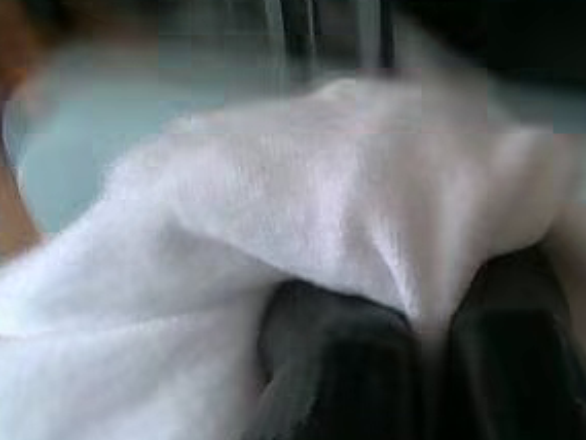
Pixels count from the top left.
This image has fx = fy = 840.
* **the spot at (120, 438) depth:** 9.8 cm
* **the spot at (354, 167) camera distance:** 8.8 cm
* **farther item, the spot at (554, 46) vs the spot at (334, 266):** the spot at (554, 46)
